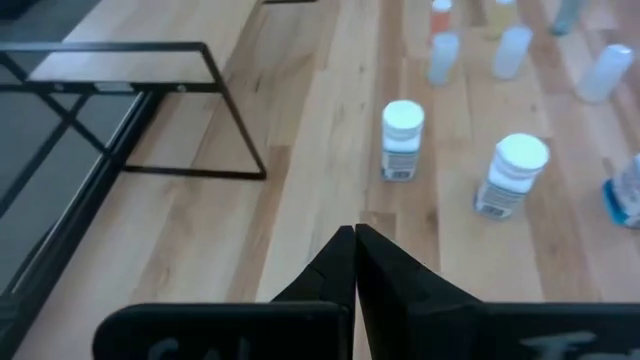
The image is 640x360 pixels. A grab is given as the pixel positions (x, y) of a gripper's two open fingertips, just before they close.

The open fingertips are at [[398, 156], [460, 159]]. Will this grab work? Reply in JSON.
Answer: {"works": false, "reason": "slips"}

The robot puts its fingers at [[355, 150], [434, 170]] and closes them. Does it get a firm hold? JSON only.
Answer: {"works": false, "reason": "slips"}

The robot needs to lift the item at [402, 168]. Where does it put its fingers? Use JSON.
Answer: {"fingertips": [[371, 135], [430, 137]]}

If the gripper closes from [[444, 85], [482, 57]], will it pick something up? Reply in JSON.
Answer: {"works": false, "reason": "misses"}

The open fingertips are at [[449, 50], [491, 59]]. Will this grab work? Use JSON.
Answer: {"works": false, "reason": "finger_hits_object"}

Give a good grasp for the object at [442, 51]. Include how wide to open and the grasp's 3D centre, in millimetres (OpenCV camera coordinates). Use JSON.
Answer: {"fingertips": [[421, 58], [462, 63]], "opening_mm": 52, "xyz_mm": [158, -164, 430]}

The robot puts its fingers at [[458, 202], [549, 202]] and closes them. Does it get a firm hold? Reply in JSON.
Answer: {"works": false, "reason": "slips"}

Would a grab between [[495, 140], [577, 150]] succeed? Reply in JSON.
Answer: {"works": false, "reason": "slips"}

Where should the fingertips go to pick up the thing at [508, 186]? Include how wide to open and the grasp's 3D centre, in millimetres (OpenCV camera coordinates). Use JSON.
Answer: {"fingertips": [[477, 156], [543, 189]], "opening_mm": 62, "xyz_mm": [173, -10, 299]}

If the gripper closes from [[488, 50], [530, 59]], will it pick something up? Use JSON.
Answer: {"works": true}

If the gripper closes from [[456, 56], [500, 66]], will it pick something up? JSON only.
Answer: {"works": false, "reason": "misses"}

